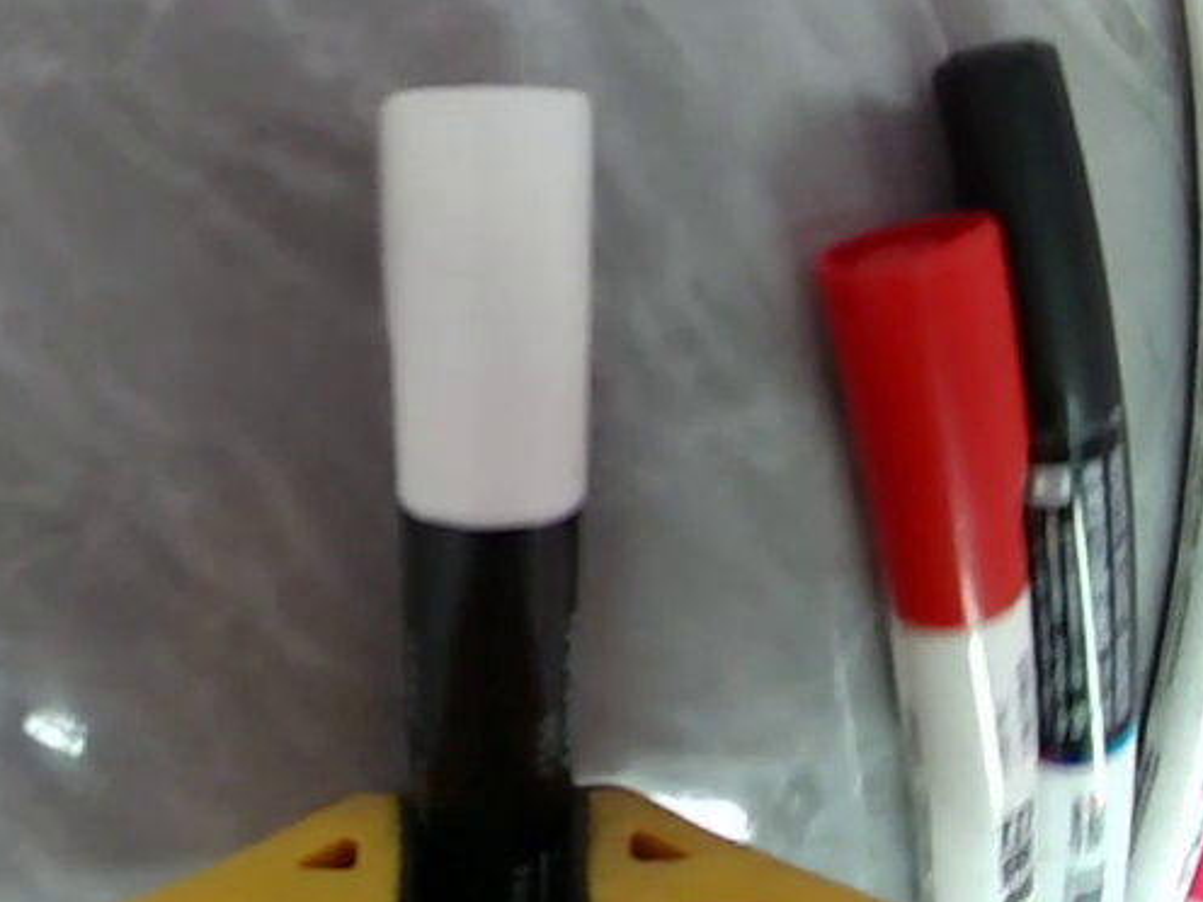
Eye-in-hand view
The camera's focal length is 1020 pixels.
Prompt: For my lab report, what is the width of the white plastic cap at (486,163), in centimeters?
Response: 1.4 centimeters

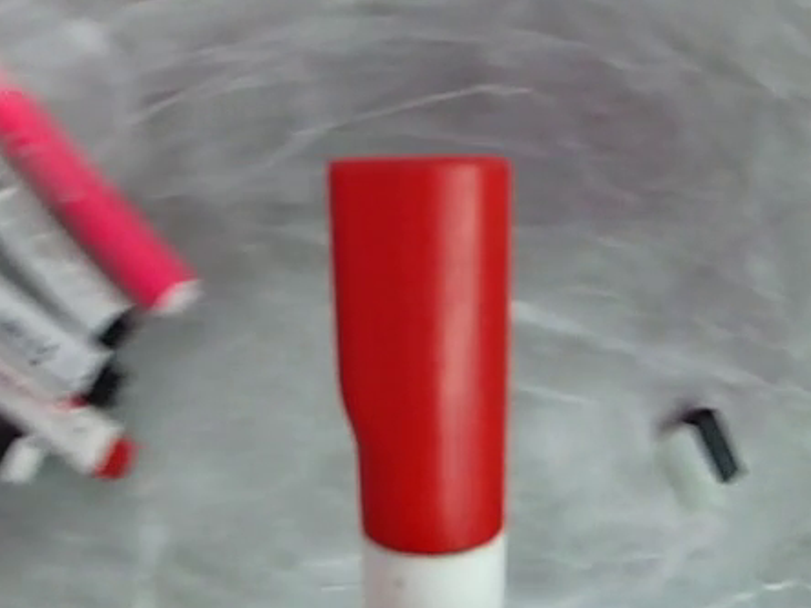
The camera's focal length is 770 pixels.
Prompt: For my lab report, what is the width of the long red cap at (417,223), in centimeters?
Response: 1.6 centimeters

